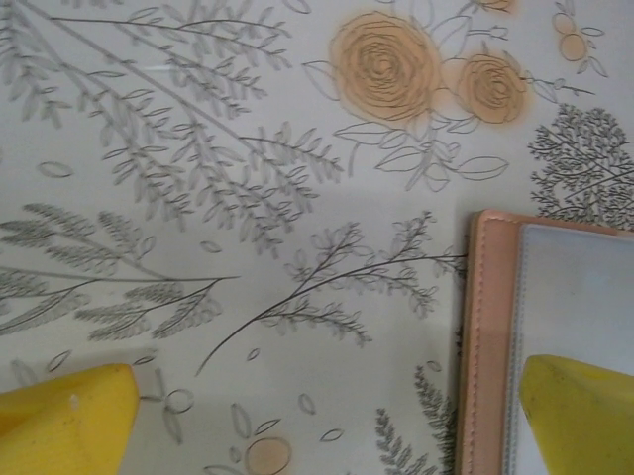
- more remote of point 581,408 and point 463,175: Point 463,175
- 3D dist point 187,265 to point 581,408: 10cm
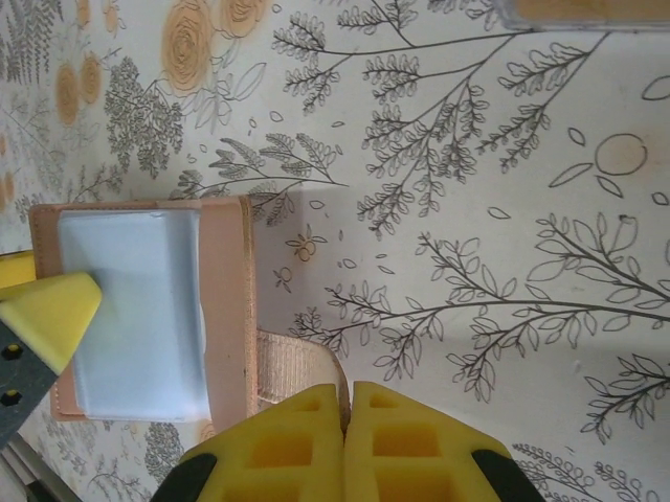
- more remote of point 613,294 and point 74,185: Point 74,185
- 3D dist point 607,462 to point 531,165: 7cm
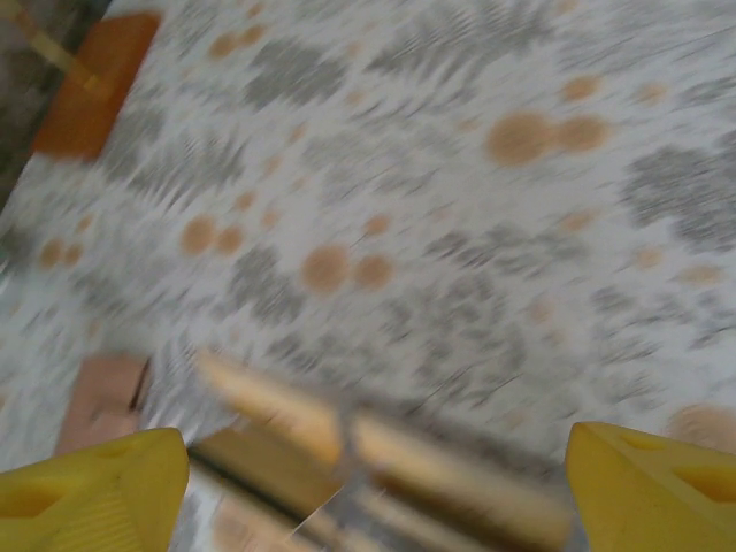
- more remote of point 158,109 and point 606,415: Point 158,109
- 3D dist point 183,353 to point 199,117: 26cm
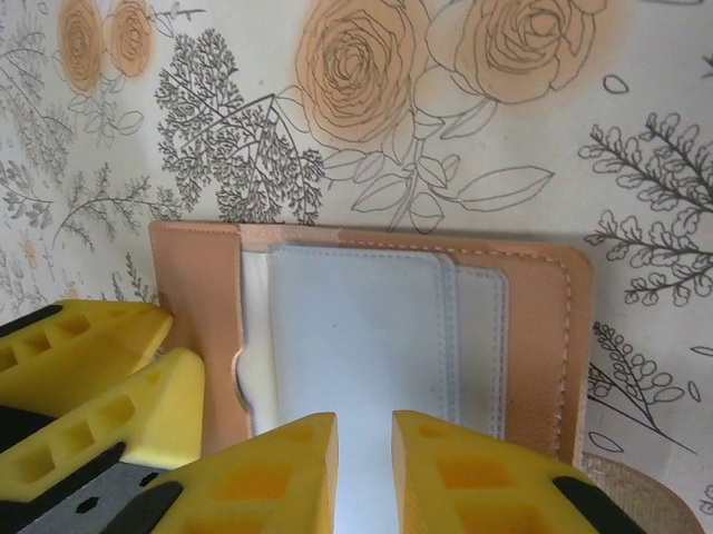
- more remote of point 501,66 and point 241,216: Point 241,216
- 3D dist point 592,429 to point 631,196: 5cm
